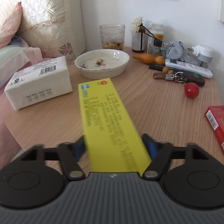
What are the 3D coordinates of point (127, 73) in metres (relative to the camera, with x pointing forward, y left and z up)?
(0.282, -0.036, 0.088)

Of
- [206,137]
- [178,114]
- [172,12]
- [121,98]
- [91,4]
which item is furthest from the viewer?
[91,4]

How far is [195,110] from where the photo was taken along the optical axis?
7.53 inches

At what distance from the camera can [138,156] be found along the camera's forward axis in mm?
104

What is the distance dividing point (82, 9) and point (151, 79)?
0.421 metres

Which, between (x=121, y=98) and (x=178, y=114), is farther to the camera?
(x=121, y=98)

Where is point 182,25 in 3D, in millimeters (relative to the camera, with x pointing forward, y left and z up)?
(281, -215, 264)

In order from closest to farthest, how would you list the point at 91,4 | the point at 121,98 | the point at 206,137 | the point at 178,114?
the point at 206,137 → the point at 178,114 → the point at 121,98 → the point at 91,4

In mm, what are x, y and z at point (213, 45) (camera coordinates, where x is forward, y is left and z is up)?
(264, -316, 204)

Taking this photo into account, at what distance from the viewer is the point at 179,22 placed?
28.0cm

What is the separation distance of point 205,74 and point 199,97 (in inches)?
4.13

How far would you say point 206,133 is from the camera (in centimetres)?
15.6

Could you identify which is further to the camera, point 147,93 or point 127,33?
point 127,33

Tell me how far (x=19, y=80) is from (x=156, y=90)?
0.262 meters

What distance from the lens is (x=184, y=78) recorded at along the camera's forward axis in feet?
0.799

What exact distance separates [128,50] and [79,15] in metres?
0.252

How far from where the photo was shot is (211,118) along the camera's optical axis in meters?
0.159

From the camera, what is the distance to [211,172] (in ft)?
0.156

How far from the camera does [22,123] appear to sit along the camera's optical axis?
189 millimetres

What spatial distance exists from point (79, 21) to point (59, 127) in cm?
43.9

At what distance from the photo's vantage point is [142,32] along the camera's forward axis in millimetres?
308

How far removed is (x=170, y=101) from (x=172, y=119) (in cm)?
4.2

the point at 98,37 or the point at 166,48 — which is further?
the point at 98,37
